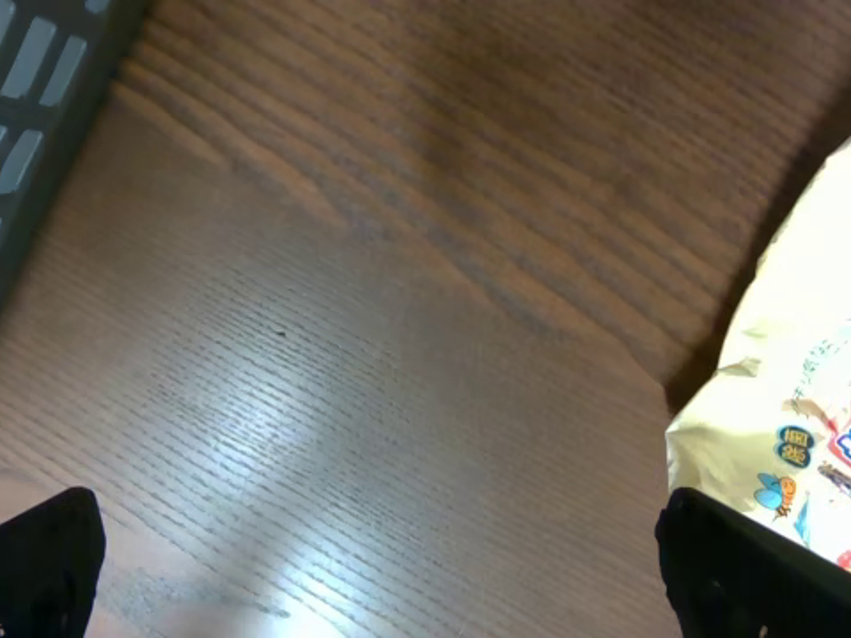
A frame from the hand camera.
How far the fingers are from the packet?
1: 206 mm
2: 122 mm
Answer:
1
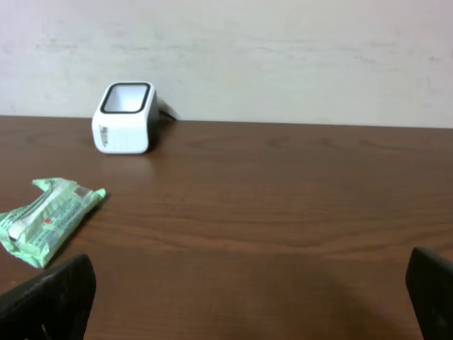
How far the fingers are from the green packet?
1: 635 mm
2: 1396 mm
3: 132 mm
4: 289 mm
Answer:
4
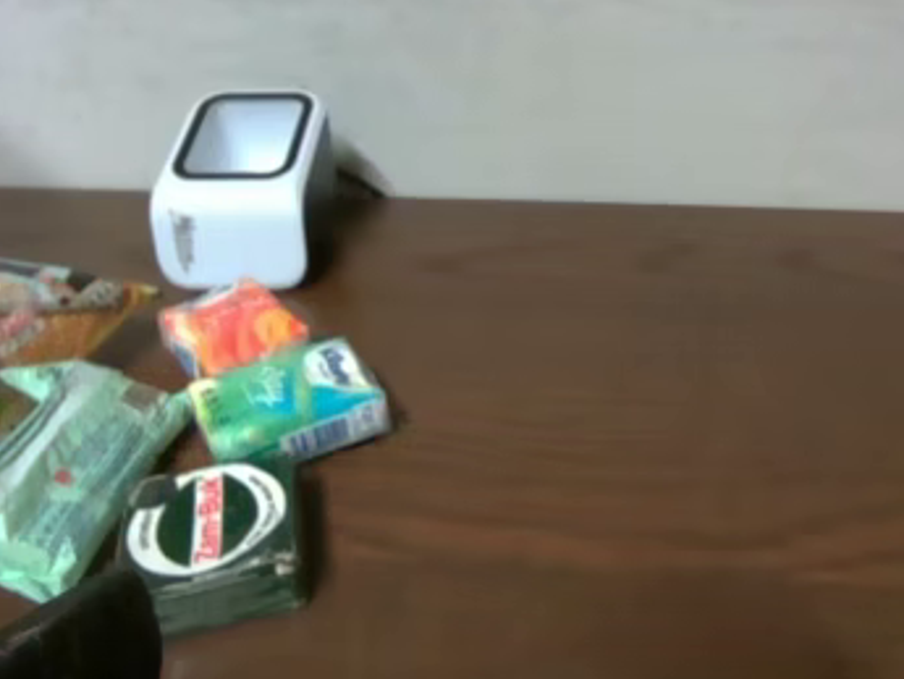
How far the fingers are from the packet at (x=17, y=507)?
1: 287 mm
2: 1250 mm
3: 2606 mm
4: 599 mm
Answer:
1
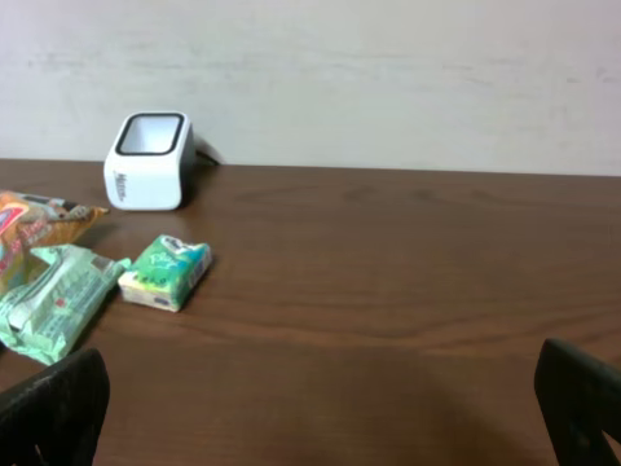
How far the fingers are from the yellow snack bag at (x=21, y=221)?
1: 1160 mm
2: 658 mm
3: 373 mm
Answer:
3
